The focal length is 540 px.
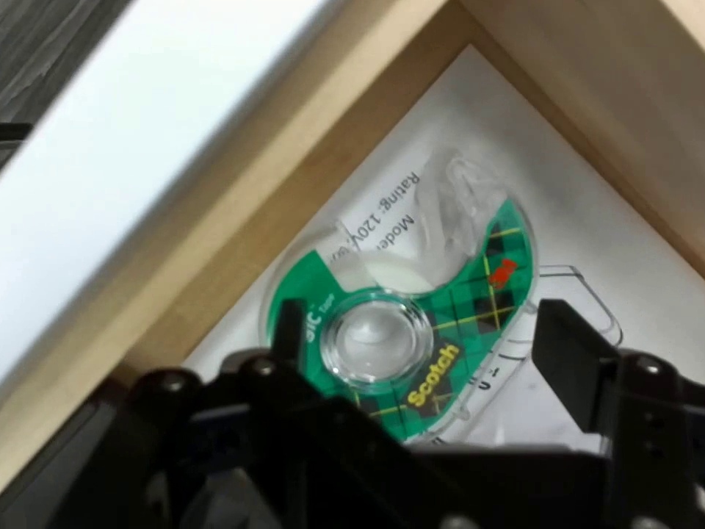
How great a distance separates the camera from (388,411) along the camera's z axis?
0.604 feet

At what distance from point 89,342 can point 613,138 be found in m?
0.151

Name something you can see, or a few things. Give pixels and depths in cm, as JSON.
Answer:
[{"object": "tape", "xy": [409, 322], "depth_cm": 18.2}]

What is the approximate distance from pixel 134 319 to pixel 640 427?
0.306 feet

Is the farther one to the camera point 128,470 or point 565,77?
point 565,77

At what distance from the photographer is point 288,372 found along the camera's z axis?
0.117m

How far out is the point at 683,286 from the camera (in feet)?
0.639

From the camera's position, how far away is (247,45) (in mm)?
73

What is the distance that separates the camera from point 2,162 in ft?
2.593

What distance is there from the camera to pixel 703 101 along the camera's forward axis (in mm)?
114

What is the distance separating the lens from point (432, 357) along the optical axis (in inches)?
7.25

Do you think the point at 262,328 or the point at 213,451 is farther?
the point at 262,328

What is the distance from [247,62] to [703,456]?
12.2 cm

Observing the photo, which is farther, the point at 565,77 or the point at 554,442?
the point at 554,442

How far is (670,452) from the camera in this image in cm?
8.9

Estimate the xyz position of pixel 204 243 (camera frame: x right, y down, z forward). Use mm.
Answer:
(-28, -4, 99)

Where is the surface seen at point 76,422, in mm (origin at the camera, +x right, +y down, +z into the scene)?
(-94, 54, 178)

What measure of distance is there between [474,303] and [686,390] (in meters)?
0.069
